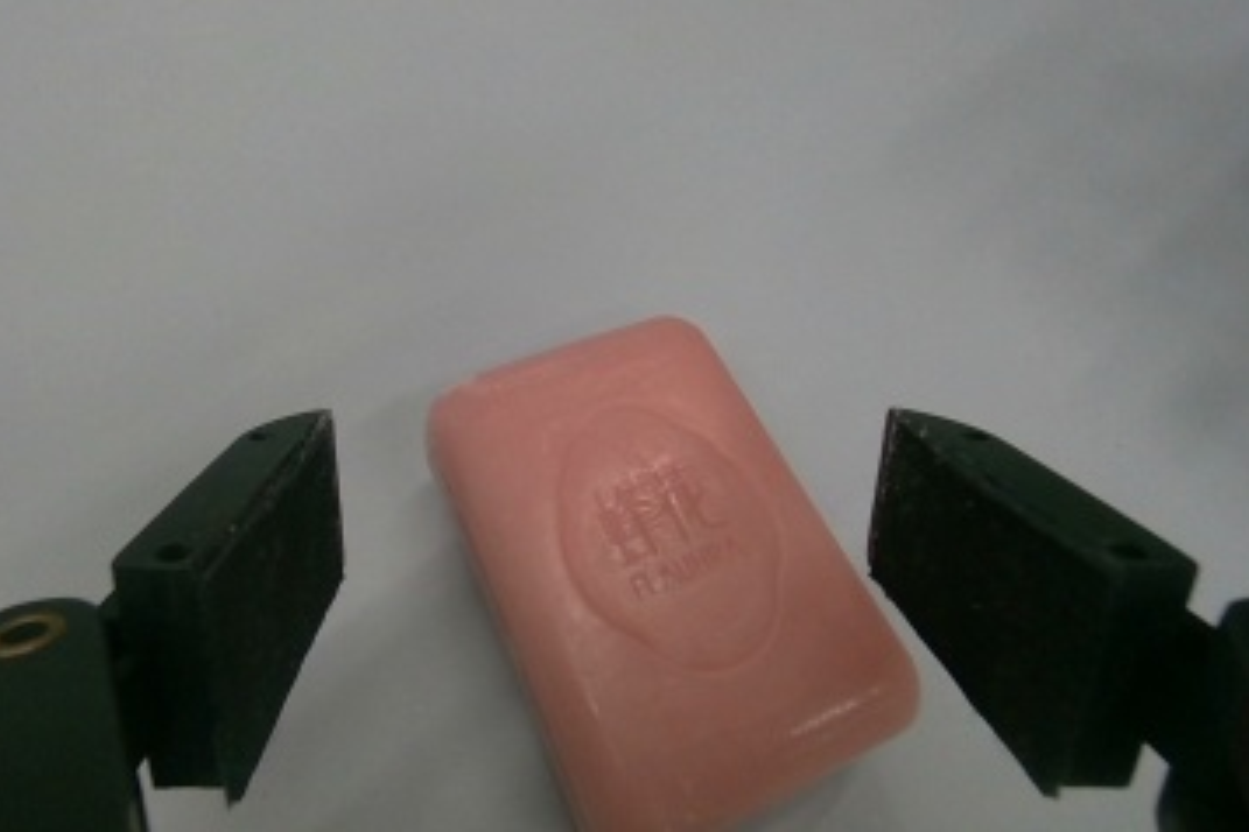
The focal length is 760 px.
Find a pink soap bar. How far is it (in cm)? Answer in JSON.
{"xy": [715, 669], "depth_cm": 10.6}
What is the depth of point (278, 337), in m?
0.161
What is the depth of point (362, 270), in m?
0.170
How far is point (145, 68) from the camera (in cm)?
20.0
